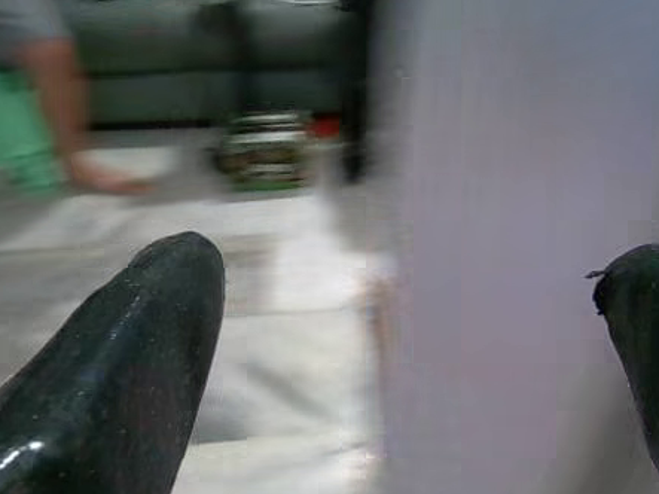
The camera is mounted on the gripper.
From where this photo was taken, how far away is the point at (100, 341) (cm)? 6.8
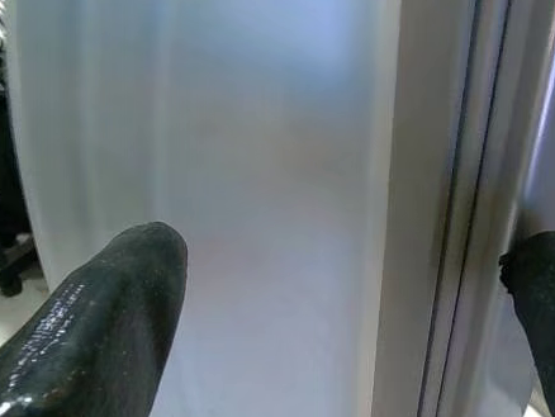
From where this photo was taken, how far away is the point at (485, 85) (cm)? 8.4
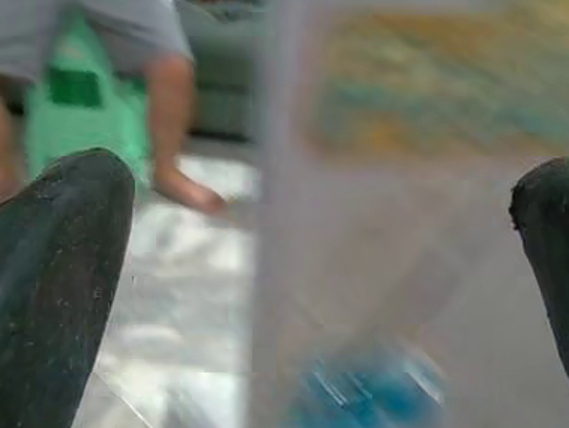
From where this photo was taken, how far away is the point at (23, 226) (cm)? 7.0
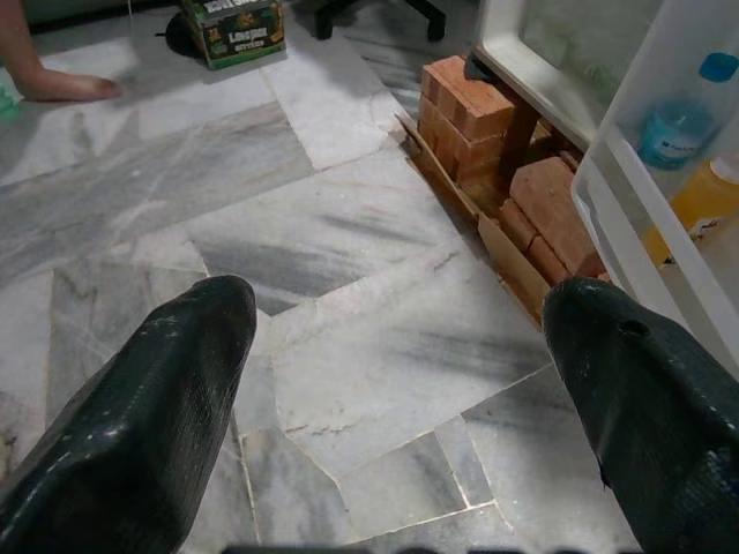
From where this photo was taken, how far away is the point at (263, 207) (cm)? 99.5
